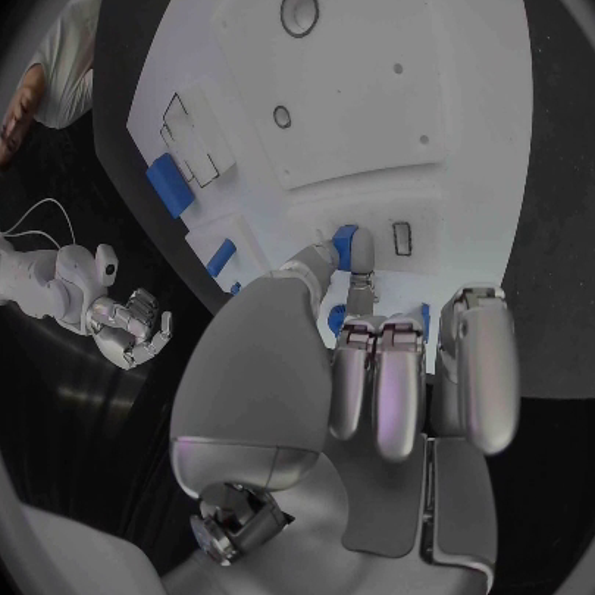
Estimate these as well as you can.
What's the distance from my viewpoint to the point at 197,130? A rough figure will do. Answer in a sentence.
That's 123 millimeters.
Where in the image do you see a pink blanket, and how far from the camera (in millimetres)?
I can't spot any pink blanket.
quick q: the point at 234,115 farther from cam than the point at 215,232? Write 1 for yes and 0 for no.
0
Give a pixel on any board, and its distance along the optical axis in millimetres.
406,106, 67 millimeters
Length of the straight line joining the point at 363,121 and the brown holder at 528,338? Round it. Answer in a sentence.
I can't answer that: there isn't a brown holder in the photo.
